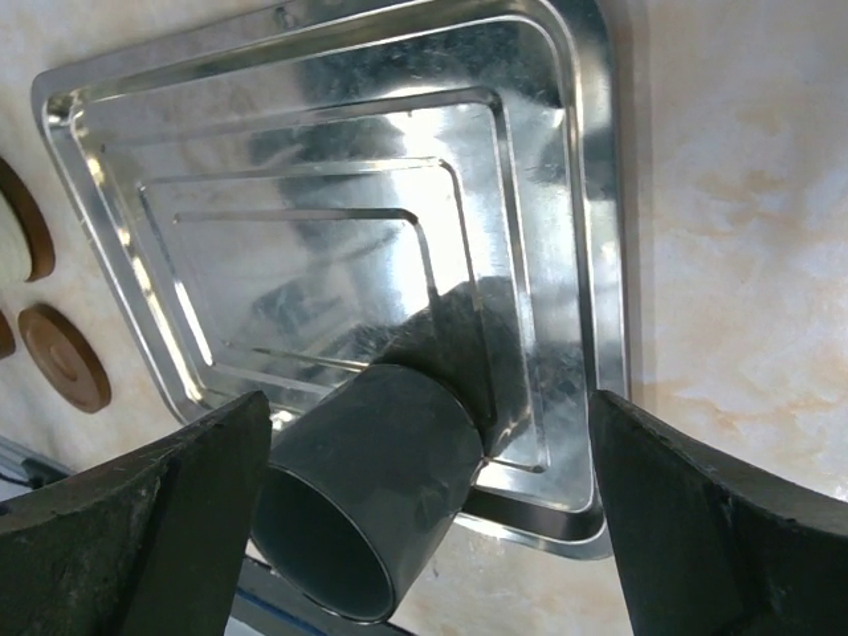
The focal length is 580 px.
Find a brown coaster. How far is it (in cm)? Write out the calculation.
Pixel: (62, 354)
Edges: (31, 307), (99, 410)
Span in the image = √((99 - 31)² + (410 - 307)²) = 123 px
True span ≈ 10.6 cm
Depth = focal length · true span / span in the image = 580 · 10.6 / 123 = 50.0 cm
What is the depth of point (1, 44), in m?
0.342
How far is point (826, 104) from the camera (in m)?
0.156
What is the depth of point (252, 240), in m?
0.307
